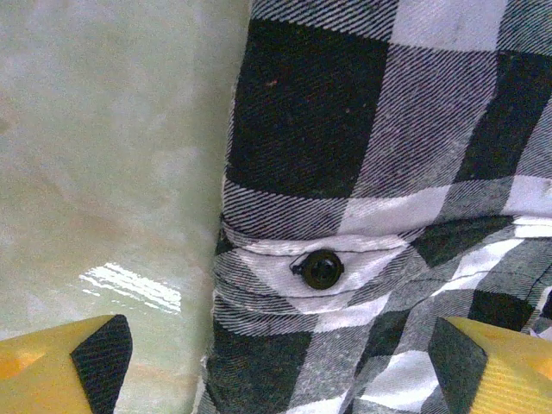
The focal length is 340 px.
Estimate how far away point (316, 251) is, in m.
0.098
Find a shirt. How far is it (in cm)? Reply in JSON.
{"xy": [390, 131], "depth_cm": 8.9}
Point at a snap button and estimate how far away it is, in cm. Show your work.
Pixel: (321, 271)
Endpoints: (306, 283), (334, 254)
Apparent span = sqrt((334 - 306)**2 + (283 - 254)**2) = 40 px
True span ~ 1.2 cm
Depth = focal length * true span / apparent span = 340 * 1.2 / 40 = 10.2 cm
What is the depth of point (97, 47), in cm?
8.3
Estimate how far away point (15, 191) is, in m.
0.087
